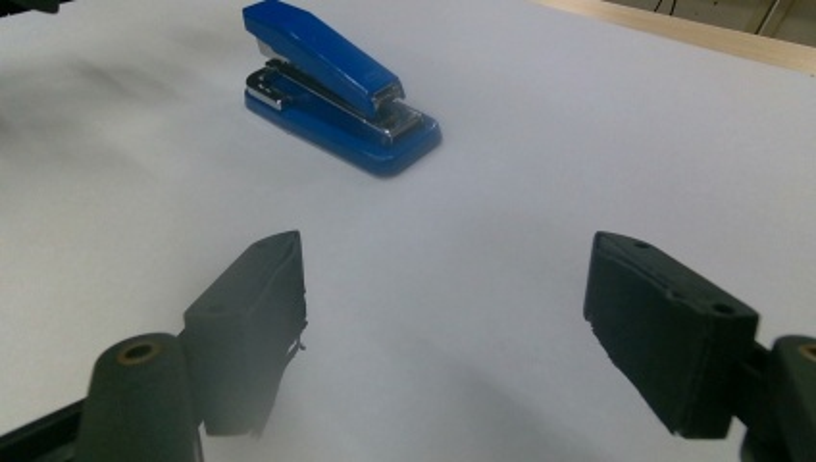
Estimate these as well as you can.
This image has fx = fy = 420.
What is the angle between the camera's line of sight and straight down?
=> 42°
